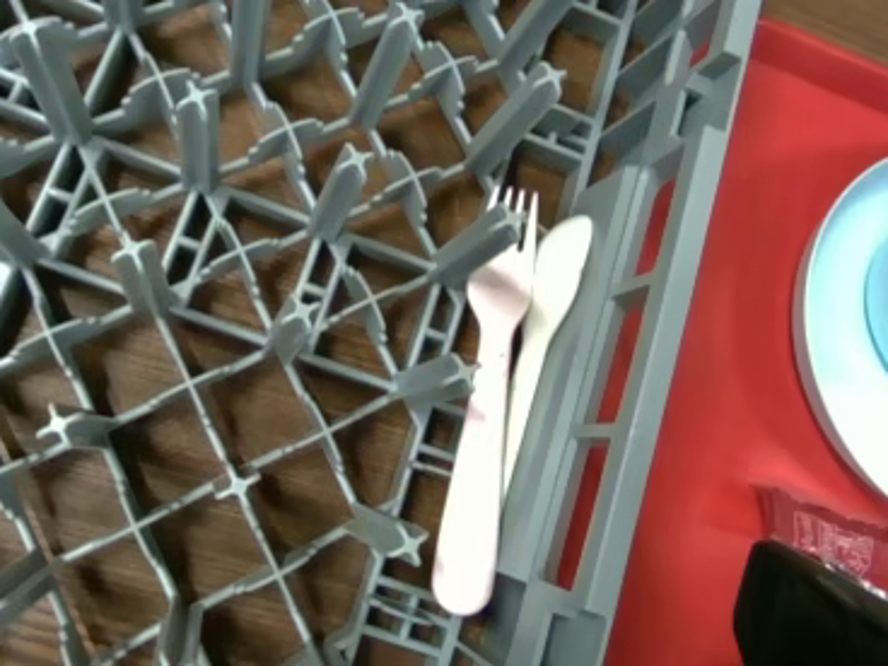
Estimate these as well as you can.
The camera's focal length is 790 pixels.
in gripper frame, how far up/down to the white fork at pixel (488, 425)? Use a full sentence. The TCP, moving up or down in gripper coordinates to center on the white fork at pixel (488, 425), needs to go 0.095 m down.
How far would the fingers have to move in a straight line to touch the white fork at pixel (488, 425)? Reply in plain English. Straight-line range from the fingertips to the white fork at pixel (488, 425): 0.200 m.
